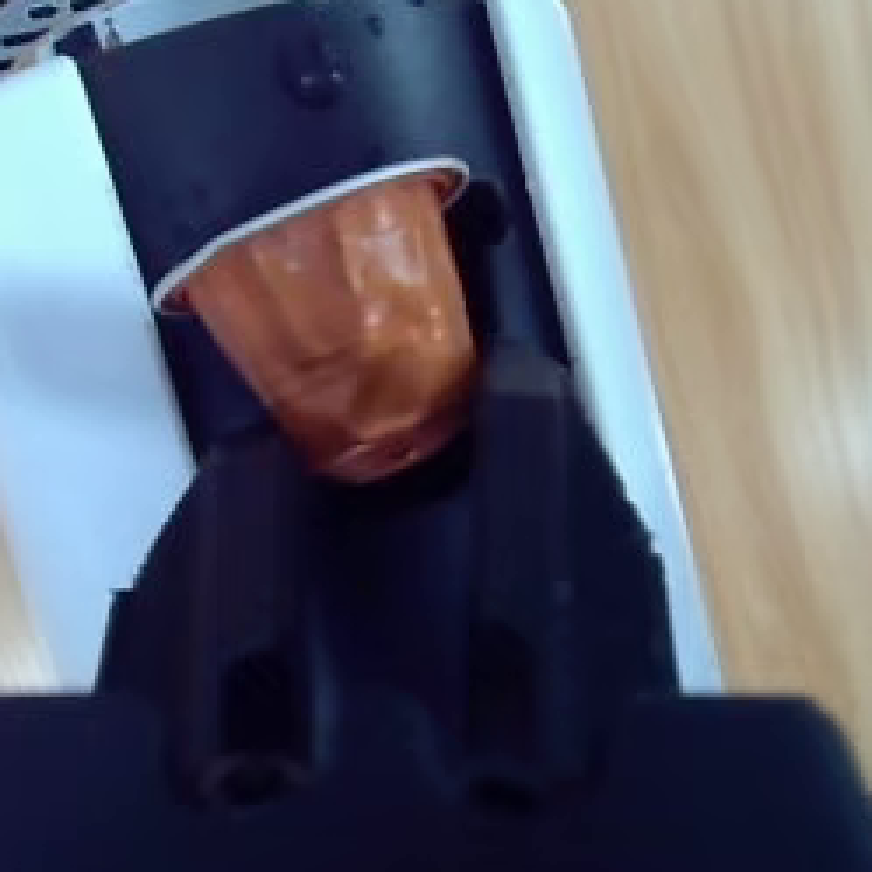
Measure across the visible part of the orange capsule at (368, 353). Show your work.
True size ≈ 2.8 cm
Edge pixels: (305, 210), (417, 463)
Size in the image = √((417 - 305)² + (463 - 210)²) = 277 px
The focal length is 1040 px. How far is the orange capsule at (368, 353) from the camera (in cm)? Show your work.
Depth = focal length × true size / size in the image = 1040 × 2.8 / 277 = 10.5 cm
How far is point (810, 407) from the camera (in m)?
0.395
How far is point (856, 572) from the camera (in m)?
0.407
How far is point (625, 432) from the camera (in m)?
0.135
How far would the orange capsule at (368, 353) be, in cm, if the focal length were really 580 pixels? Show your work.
Depth = focal length × true size / size in the image = 580 × 2.8 / 277 = 5.9 cm
